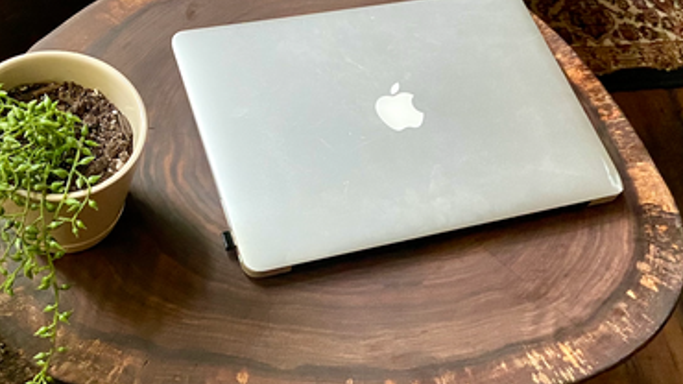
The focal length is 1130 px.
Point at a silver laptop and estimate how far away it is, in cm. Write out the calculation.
Pixel: (386, 126)
Endpoints: (202, 130), (586, 119)
Size in pixels = sqrt((586 - 202)^2 + (130 - 119)^2) = 384 px
Actual size: about 34.6 cm
Depth = focal length * actual size / size in pixels = 1130 * 34.6 / 384 = 101.8 cm
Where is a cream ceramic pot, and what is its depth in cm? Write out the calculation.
Pixel: (117, 96)
Endpoints: (59, 52), (113, 228)
Size in pixels = sqrt((113 - 59)^2 + (228 - 52)^2) = 184 px
Actual size: about 14.8 cm
Depth = focal length * actual size / size in pixels = 1130 * 14.8 / 184 = 90.9 cm
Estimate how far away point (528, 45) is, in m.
1.095
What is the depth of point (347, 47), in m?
1.062
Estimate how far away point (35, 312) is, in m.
0.920
